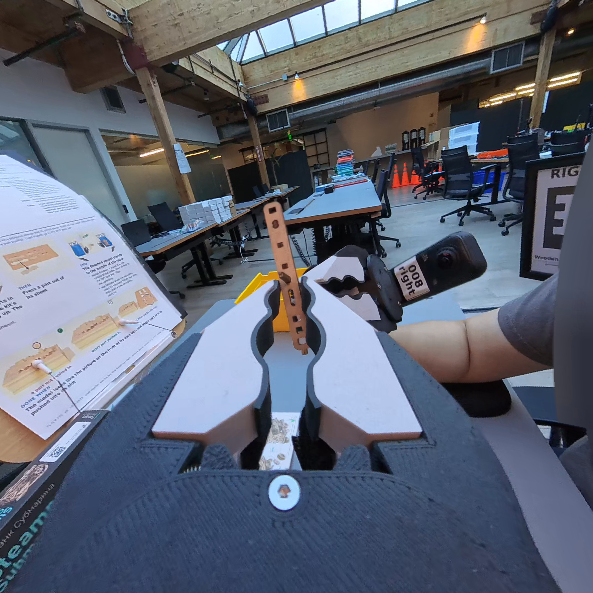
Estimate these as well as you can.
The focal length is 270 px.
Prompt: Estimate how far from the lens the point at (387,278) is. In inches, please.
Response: I'd estimate 11.2 inches.

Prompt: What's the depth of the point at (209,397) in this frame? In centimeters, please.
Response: I'd estimate 7.1 centimeters.

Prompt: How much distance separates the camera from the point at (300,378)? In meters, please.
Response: The camera is 0.541 meters from the point at (300,378).

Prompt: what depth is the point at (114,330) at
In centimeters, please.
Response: Maybe 43.5 centimeters.

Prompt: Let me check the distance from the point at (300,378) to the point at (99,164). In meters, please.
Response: 5.828 meters or so.

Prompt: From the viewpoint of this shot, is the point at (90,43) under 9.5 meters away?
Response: Yes.

